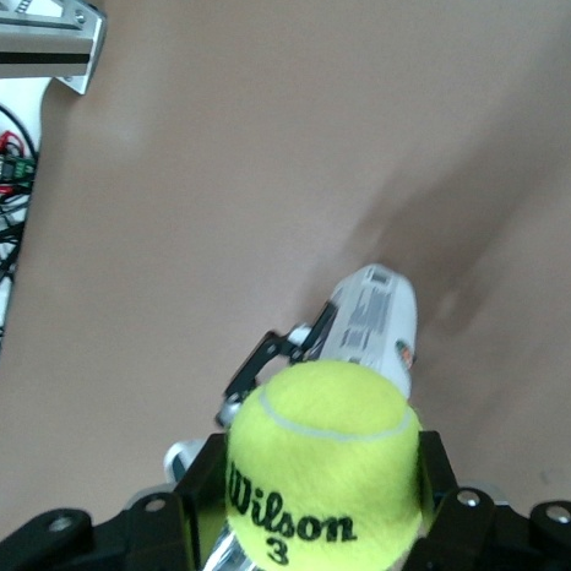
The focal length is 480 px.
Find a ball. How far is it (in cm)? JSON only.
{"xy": [321, 484], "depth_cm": 12.0}
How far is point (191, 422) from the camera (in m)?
0.642
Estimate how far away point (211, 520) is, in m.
0.128
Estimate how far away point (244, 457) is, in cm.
13.0
